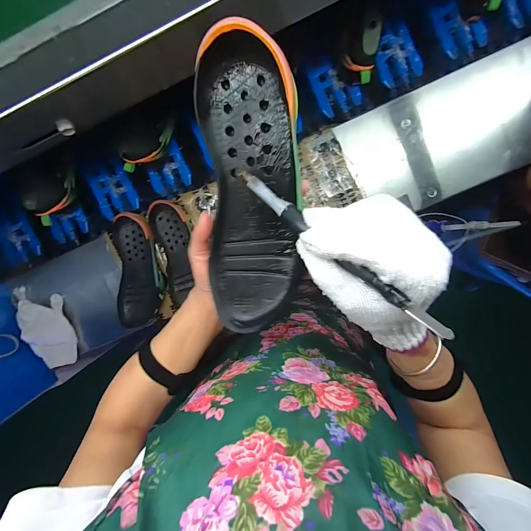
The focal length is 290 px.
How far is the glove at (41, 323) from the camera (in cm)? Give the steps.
Edges: (24, 286), (52, 369)
Physical size ≈ 21.0 cm
Size in pixels = sqrt((52 - 24)^2 + (369 - 286)^2) = 88 px
Depth = focal length * physical size / size in pixels = 290 * 21.0 / 88 = 69.2 cm
